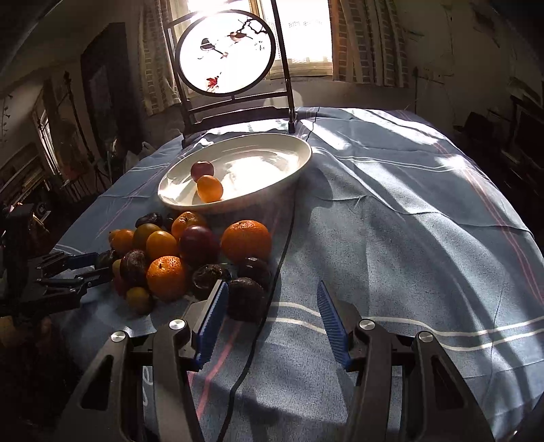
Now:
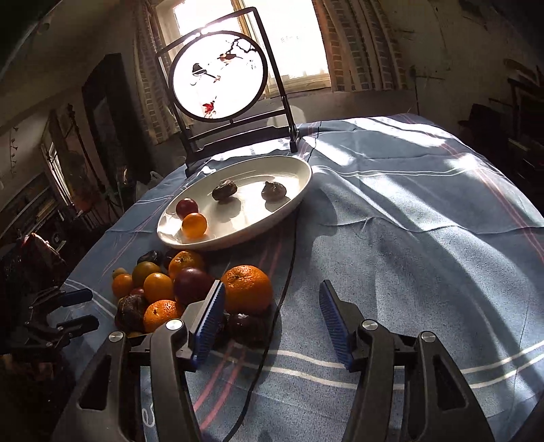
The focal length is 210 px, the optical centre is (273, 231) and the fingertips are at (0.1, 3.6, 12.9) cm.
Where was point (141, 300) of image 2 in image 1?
[144, 256]
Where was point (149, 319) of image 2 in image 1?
[154, 273]
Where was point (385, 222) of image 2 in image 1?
[376, 201]
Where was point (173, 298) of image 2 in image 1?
[178, 254]
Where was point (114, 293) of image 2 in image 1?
[114, 251]
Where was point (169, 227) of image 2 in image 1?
[169, 191]
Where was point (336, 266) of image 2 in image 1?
[333, 233]
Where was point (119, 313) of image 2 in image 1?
[122, 268]
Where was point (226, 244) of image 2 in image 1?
[229, 208]
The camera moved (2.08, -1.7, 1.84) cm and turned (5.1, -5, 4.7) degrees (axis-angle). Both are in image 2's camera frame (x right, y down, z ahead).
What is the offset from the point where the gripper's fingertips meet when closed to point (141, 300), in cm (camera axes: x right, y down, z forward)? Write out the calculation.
Match in image 1: (144, 256)
Lens distortion: too large to triangulate
Depth ~ 17.4 cm
Right of the camera ~ -13.5 cm
Down from the camera ~ 7.0 cm
From the fingertips = (right, down, depth) - fingertips = (-13.5, 7.0, 17.4) - (0.1, 3.6, 12.9) = (-13.6, 3.4, 4.5) cm
Between the fingers? no
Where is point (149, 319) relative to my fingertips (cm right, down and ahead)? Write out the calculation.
Match in image 1: (154, 273)
Lens distortion: too large to triangulate
Depth ~ 14.9 cm
Right of the camera ~ -11.0 cm
Down from the camera ~ 7.8 cm
From the fingertips = (right, down, depth) - fingertips = (-11.0, 7.8, 14.9) - (0.1, 3.6, 12.9) = (-11.1, 4.2, 2.0) cm
Between the fingers? no
